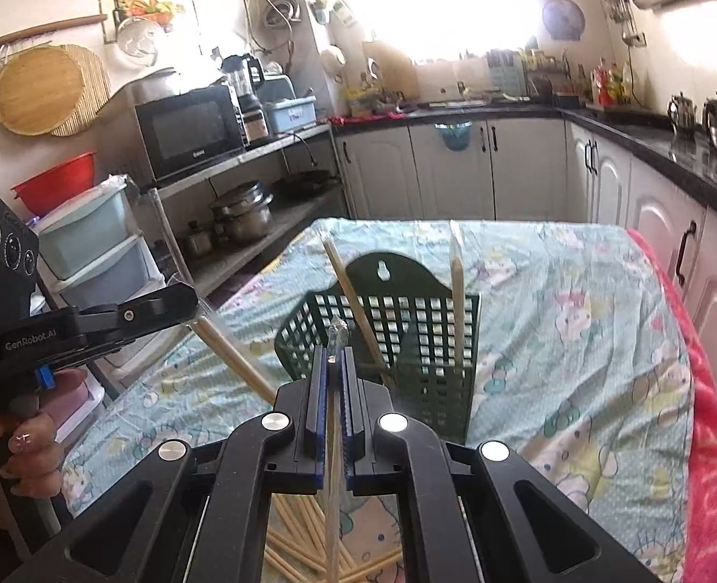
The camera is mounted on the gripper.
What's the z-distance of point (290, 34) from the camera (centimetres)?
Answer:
about 153.7 cm
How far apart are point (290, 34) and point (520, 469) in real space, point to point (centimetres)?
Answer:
about 222.6 cm
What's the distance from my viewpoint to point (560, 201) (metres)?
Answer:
about 1.436 m
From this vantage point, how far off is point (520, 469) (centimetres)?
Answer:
about 6.3 cm
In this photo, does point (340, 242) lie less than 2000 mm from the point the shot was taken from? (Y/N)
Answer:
Y
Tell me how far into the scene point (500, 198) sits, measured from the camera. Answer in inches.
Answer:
about 61.8 in
